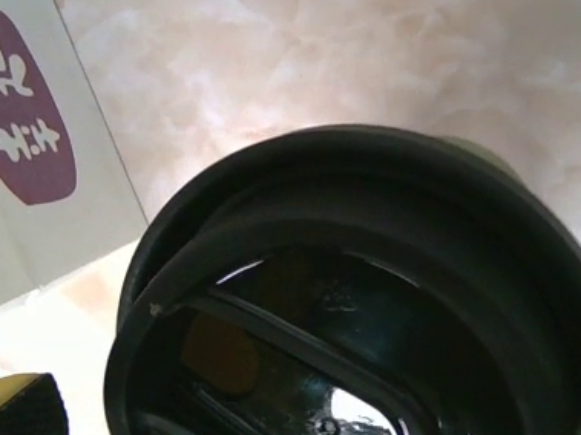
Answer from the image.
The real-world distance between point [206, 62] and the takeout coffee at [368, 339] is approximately 0.149 meters.
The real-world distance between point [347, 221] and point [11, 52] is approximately 0.170 meters.
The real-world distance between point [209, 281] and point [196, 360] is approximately 0.020 meters.
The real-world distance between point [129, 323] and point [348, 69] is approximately 0.122 meters.
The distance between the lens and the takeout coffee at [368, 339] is 0.096 meters.
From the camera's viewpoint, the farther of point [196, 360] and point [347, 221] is point [196, 360].
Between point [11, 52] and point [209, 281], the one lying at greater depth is point [11, 52].
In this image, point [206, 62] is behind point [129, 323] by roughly 0.110 meters.
